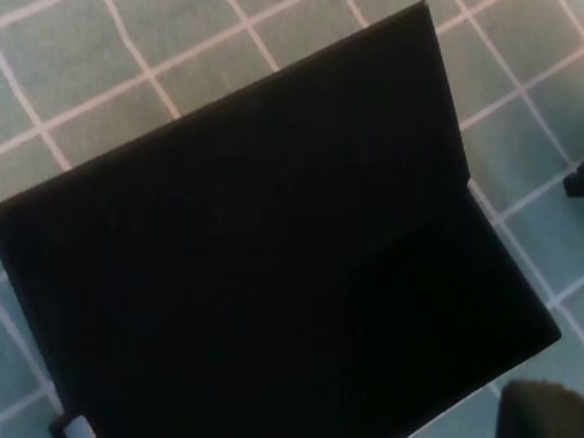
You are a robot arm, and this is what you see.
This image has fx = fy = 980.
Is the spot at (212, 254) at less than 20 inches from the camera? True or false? True.
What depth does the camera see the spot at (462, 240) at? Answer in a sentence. That's 14.0 inches.
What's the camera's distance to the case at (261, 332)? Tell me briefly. 12.4 inches or so.
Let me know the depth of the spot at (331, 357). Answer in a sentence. The camera is 12.7 inches from the spot at (331, 357).
